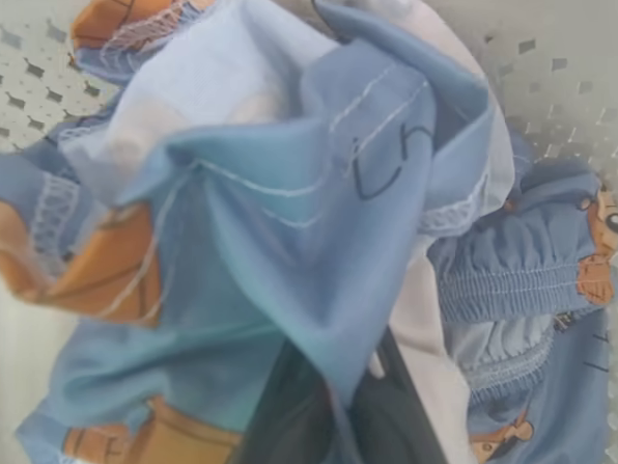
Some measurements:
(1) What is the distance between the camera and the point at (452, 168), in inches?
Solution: 3.9
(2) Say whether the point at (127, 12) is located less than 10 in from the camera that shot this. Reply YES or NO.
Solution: YES
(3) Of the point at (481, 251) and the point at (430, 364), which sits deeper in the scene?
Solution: point at (481, 251)
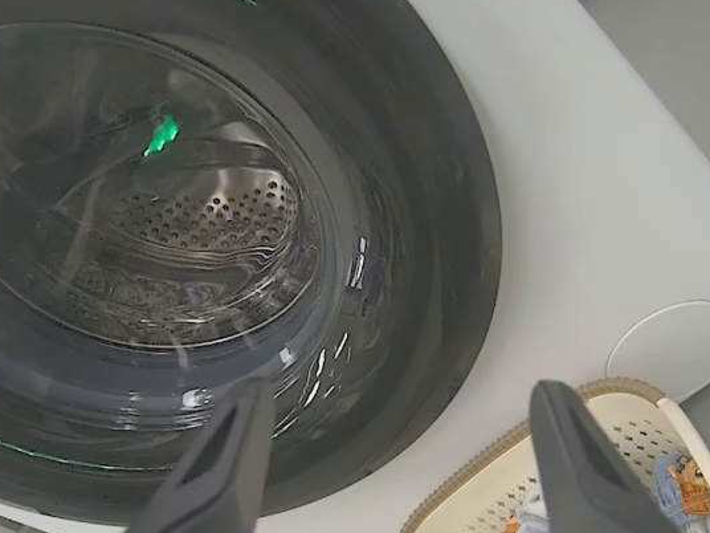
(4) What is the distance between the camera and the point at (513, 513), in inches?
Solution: 21.9
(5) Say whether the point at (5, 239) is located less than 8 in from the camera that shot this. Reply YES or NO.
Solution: NO
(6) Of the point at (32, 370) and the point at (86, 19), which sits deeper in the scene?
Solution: point at (32, 370)
